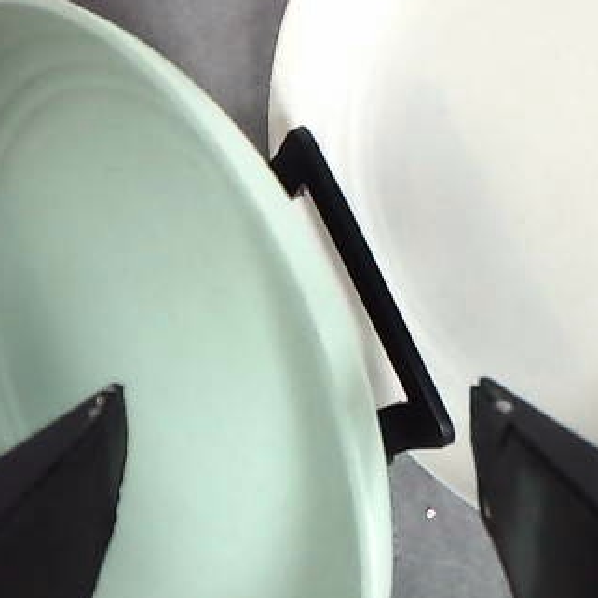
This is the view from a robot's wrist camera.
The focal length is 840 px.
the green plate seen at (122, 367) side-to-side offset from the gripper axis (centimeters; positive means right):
-5
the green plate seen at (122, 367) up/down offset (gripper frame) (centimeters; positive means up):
-4
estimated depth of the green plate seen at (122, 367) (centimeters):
23
